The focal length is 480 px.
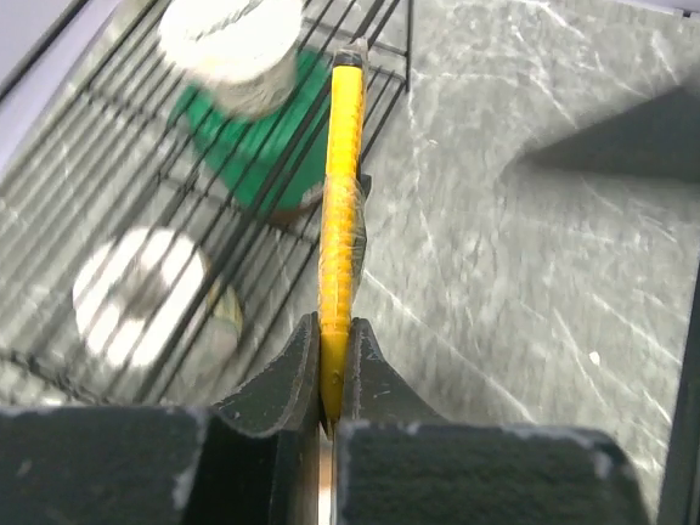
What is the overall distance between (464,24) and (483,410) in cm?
43.5

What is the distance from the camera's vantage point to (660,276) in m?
0.438

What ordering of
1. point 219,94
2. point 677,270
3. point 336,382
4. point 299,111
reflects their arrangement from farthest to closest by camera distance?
1. point 677,270
2. point 299,111
3. point 219,94
4. point 336,382

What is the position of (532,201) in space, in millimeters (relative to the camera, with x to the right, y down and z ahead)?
(183, -61, 473)

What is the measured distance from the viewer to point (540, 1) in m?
0.566

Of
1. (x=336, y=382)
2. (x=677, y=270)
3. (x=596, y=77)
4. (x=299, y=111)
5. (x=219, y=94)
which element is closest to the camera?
(x=336, y=382)

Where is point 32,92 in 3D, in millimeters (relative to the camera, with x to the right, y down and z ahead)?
(-356, -190, 539)

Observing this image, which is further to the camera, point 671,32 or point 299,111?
point 671,32

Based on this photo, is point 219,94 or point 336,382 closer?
point 336,382

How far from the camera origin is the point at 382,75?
536mm

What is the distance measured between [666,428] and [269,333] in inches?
14.00

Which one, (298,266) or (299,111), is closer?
(299,111)

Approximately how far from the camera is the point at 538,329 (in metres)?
0.428

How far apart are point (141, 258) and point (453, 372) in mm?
274

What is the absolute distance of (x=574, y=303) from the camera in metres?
0.434

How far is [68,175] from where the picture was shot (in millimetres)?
516

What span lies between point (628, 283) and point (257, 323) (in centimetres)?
35.1

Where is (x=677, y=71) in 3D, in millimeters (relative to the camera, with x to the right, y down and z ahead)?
(363, -212, 518)

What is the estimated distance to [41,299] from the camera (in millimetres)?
466

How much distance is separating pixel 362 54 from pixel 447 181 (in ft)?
1.145

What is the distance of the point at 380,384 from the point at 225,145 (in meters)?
0.310

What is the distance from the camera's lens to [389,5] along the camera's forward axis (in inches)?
22.49

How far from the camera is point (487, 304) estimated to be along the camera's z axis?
17.28 inches
